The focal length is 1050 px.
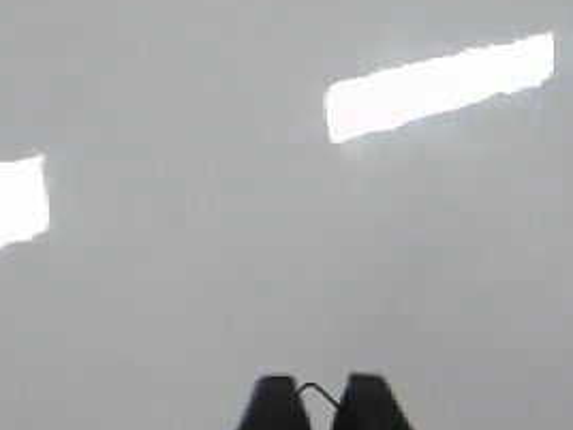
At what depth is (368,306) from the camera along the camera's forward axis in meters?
0.42

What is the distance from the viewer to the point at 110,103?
39.7 centimetres

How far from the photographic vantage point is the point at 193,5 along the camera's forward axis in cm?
44.7

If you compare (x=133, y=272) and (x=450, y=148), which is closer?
(x=133, y=272)

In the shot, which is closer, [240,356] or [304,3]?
[240,356]

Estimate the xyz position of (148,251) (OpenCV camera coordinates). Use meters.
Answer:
(-0.049, 0.013, 0.376)

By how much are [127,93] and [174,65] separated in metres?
0.03

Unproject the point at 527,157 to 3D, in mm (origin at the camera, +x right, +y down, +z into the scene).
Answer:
(121, -29, 525)

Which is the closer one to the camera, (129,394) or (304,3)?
(129,394)

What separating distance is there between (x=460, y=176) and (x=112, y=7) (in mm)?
178

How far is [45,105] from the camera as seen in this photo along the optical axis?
1.254 feet

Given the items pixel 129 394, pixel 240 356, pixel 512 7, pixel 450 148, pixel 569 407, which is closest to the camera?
pixel 129 394

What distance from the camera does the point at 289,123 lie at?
44.5cm

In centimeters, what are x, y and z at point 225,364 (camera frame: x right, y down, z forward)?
(-2.1, 5.2, 37.1)

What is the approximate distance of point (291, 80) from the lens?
18.02 inches

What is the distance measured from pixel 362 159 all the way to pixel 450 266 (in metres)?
0.06

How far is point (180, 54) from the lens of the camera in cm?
42.9

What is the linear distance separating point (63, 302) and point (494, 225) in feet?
0.72

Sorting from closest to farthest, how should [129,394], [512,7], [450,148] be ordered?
[129,394]
[450,148]
[512,7]

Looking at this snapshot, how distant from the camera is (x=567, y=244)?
51.0cm

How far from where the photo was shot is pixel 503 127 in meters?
0.53

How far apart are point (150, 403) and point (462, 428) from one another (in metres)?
0.13

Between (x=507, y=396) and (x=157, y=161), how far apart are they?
6.87 inches
